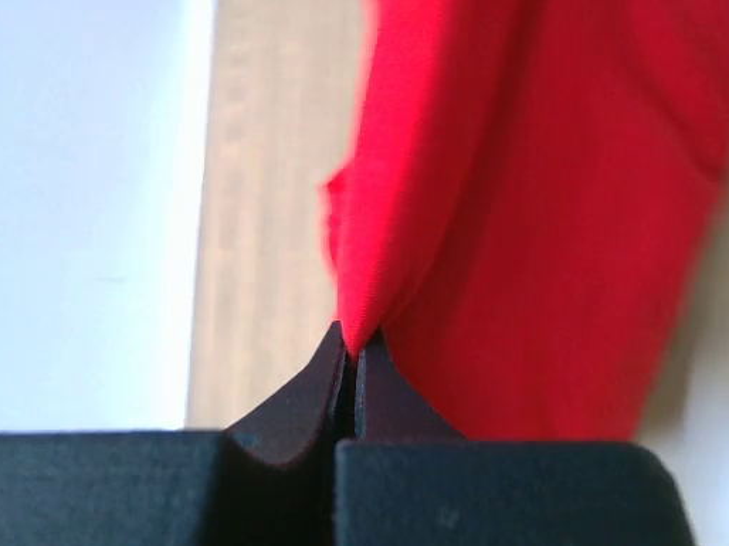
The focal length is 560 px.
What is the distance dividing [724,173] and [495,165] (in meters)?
0.086

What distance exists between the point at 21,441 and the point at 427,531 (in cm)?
2.6

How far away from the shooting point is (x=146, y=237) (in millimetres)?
542

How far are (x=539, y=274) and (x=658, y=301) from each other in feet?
0.155

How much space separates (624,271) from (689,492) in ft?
0.309

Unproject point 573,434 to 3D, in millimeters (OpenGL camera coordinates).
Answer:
(78, -61, -206)

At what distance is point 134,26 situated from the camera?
19.77 inches

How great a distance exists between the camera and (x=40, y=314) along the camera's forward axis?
49.2cm

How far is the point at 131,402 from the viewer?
22.00 inches

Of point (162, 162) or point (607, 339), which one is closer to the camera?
point (607, 339)

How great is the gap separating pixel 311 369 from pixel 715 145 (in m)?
0.175

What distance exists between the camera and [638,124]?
20.0 centimetres

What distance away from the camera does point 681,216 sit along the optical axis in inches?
7.89

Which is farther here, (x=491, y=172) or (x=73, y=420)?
(x=73, y=420)

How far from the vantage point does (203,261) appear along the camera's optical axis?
0.524 meters

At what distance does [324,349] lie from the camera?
4.88 inches

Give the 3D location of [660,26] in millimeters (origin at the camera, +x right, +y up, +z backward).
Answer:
(107, 89, -195)

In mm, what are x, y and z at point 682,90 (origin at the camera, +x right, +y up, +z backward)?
(115, 66, -195)

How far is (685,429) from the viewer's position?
217 millimetres

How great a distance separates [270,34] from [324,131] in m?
0.114

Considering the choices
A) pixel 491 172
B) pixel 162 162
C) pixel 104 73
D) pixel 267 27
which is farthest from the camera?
pixel 162 162

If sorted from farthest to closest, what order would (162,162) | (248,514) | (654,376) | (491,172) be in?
(162,162) → (654,376) → (491,172) → (248,514)

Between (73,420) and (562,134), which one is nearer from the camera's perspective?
(562,134)
